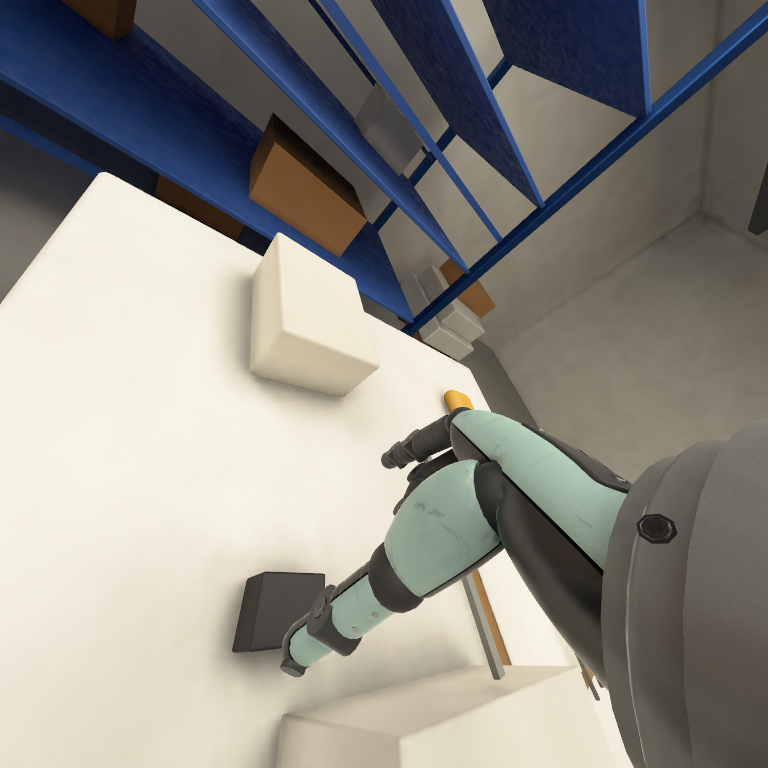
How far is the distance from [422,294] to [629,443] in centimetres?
393.3

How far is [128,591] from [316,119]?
1403mm

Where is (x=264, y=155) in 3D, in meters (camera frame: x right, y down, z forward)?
(-0.574, -1.098, 1.321)

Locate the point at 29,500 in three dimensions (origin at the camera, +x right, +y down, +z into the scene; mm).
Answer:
(-200, 66, 155)

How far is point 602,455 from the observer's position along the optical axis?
434.2 cm

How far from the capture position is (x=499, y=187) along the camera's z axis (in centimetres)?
321.1

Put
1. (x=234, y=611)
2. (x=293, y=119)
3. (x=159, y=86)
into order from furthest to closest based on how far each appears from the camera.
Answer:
(x=293, y=119)
(x=159, y=86)
(x=234, y=611)

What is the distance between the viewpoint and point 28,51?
0.90 m

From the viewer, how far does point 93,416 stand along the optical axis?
7.61 inches

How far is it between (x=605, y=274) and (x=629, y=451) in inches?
120.72

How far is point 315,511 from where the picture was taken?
268 millimetres

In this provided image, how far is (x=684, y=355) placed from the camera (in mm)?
3957

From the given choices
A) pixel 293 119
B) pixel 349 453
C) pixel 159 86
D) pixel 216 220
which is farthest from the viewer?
pixel 293 119

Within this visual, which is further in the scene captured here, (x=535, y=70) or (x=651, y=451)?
(x=651, y=451)

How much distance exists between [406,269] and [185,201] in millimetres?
2695

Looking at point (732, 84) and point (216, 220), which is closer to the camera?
point (216, 220)

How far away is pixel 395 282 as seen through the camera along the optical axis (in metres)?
2.25

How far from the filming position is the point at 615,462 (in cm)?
421.4

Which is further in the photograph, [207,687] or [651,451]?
[651,451]

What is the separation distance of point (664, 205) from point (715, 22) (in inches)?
77.53

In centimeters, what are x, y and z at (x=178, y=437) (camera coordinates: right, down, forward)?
(-16.6, 4.3, 22.2)

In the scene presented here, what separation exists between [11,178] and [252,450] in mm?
1854

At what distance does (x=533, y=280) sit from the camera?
4597 mm
